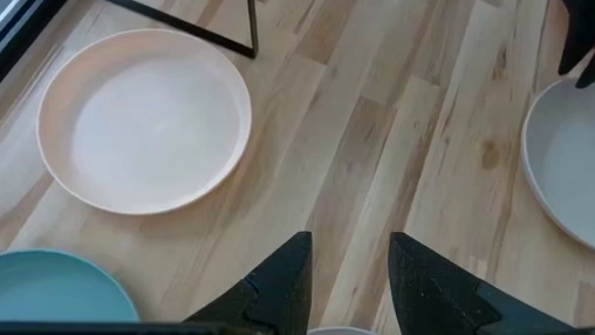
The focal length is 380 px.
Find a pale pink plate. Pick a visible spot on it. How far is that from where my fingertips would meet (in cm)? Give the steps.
Where the fingertips would meet: at (356, 249), depth: about 11.0 cm
Pale pink plate: at (145, 116), depth: about 36.4 cm
Forward = object depth - fingertip depth = 36.4 - 11.0 = 25.4 cm
Right of the fingertips: about -17.9 cm
Down from the fingertips: about -8.4 cm
Straight-line distance = sqrt(forward^2 + right^2 + down^2) = sqrt(25.4^2 + (-17.9)^2 + (-8.4)^2) = 32.2 cm
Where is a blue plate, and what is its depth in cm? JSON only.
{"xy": [22, 285], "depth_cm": 30.5}
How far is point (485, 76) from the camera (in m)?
0.43
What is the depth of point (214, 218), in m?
0.34
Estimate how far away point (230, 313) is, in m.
0.06
